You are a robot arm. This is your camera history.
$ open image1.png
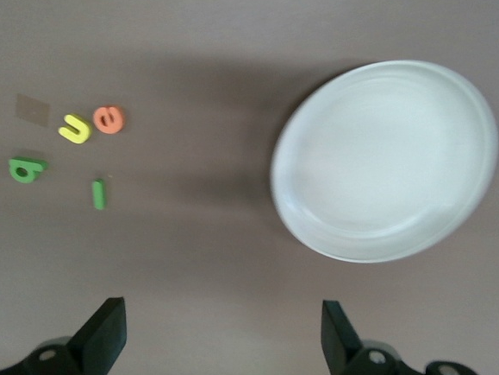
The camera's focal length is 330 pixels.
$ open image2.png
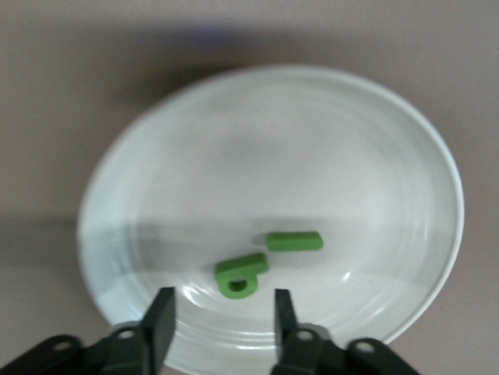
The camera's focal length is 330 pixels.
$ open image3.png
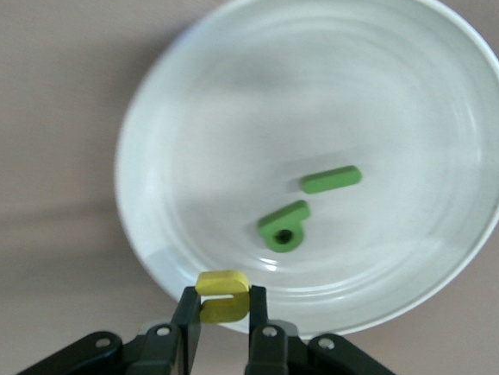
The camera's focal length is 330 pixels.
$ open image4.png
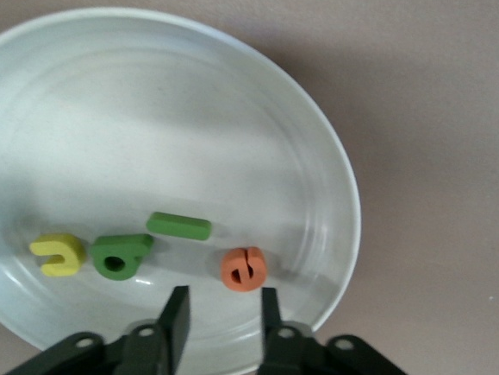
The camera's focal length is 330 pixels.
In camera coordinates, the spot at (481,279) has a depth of 19.2cm.
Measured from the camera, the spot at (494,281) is 19.3cm away.
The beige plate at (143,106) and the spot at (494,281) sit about 21.6cm from each other.
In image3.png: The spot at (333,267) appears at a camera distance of 21.4cm.
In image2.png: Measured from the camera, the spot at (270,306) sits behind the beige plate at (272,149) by 4.7cm.
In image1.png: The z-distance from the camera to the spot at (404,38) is 27.8cm.
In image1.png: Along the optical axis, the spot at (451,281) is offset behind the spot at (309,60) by 9.9cm.
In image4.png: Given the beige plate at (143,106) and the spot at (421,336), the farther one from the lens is the spot at (421,336).
